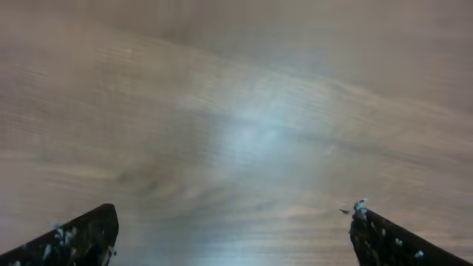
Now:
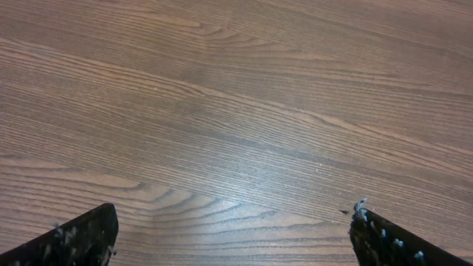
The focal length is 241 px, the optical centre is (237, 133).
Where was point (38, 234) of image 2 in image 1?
[22, 229]
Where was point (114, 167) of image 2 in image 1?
[92, 156]
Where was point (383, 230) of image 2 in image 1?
on the gripper
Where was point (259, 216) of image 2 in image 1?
[257, 206]
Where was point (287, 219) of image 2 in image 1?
[289, 209]
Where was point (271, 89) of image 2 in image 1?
[279, 50]
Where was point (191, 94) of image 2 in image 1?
[175, 61]
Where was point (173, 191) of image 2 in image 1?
[161, 182]
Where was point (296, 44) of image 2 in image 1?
out of view
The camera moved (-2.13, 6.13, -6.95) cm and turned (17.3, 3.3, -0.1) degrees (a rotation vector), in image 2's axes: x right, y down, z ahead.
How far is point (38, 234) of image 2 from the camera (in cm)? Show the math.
Same point in image 1: (22, 229)
Lens distortion: small
Corrected for the turn = (22, 229) rotated by (-17.3, -3.3, 0.1) degrees = (-53, 338)
Shift in y = 338 - 234 = 104 px
Pixels from centre = 338 - 133 = 205 px
Depth = (focal length * move down - pixels from centre * move ahead) / shift = (241 * 6.13 - 205 * (-6.95)) / 104 = (1477.33 - (-1424.75)) / 104 = 2902.08 / 104 = 27.9 cm
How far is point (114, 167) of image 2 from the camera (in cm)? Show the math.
Same point in image 1: (92, 156)
Lens distortion: small
Corrected for the turn = (92, 156) rotated by (-17.3, -3.3, 0.1) degrees = (59, 236)
Shift in y = 236 - 167 = 69 px
Pixels from centre = 236 - 133 = 103 px
Depth = (focal length * move down - pixels from centre * move ahead) / shift = (241 * 6.13 - 103 * (-6.95)) / 69 = (1477.33 - (-715.85)) / 69 = 2193.18 / 69 = 31.8 cm
